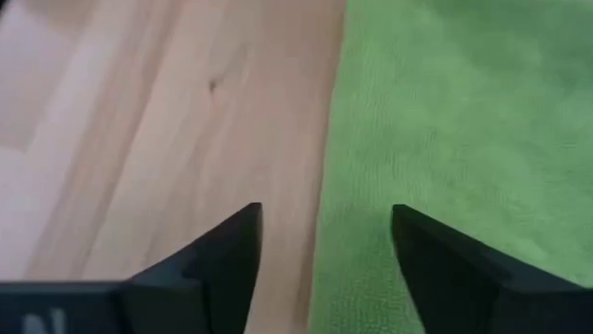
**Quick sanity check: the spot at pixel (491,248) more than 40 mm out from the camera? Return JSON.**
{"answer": true}

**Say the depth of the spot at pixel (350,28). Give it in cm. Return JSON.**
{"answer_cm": 17}

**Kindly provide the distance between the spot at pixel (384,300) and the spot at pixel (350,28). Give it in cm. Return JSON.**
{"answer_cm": 14}

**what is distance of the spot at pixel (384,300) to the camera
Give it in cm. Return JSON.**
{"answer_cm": 13}

